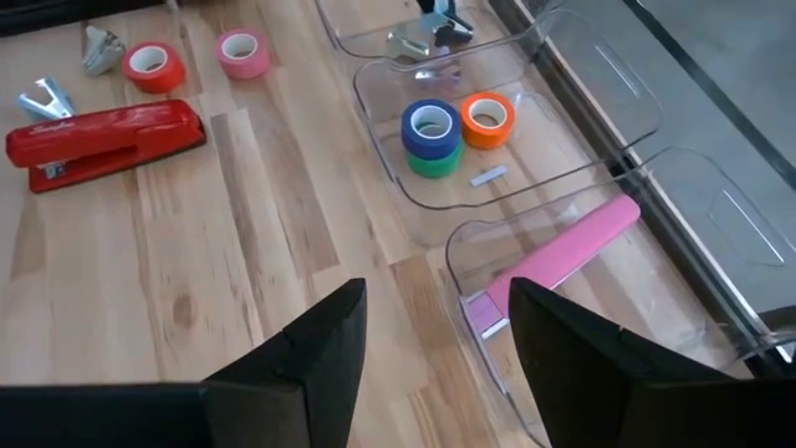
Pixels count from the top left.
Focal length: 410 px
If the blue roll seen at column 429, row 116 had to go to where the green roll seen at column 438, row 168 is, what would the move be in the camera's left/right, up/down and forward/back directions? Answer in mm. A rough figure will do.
right: 10 millimeters, then down: 54 millimeters, then forward: 9 millimeters
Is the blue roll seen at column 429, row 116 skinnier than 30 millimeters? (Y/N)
N
